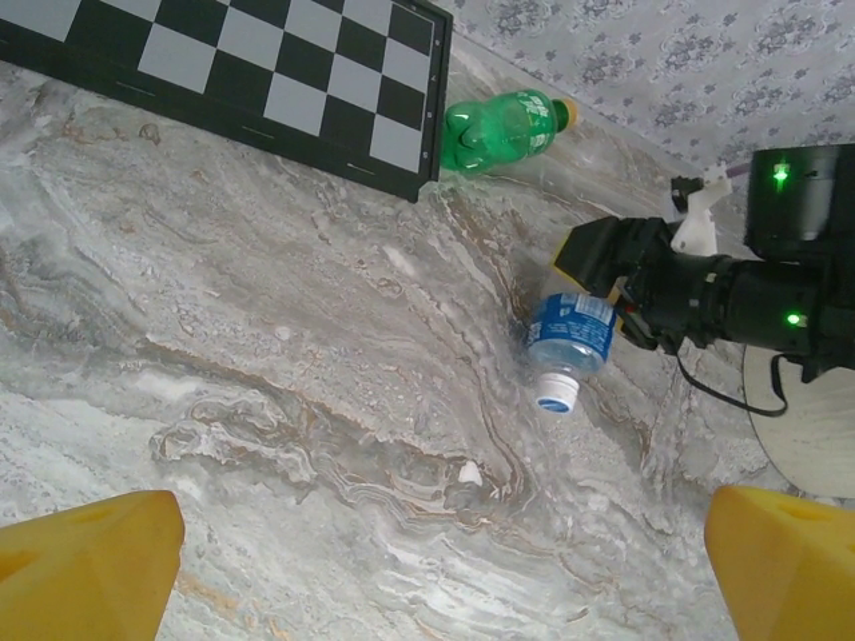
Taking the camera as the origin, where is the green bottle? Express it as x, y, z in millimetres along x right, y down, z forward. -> 68, -169, 455
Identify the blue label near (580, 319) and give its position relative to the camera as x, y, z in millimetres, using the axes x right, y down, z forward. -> 112, -1, 400
